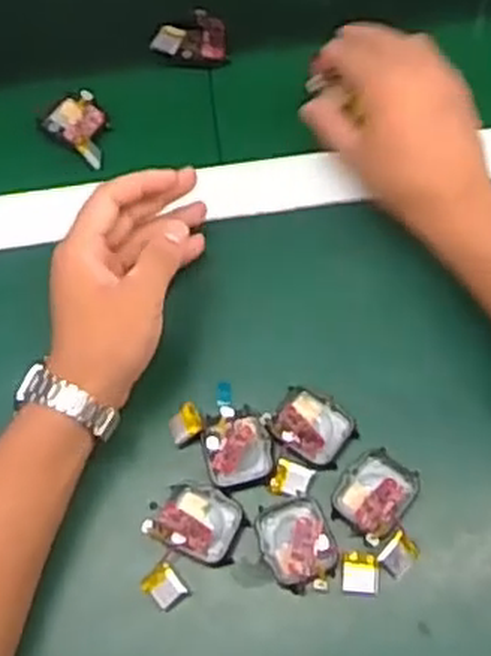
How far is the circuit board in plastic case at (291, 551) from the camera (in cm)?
48.0
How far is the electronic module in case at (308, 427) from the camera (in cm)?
50.3
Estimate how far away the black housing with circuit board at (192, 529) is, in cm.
48.9
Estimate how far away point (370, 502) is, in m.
0.480
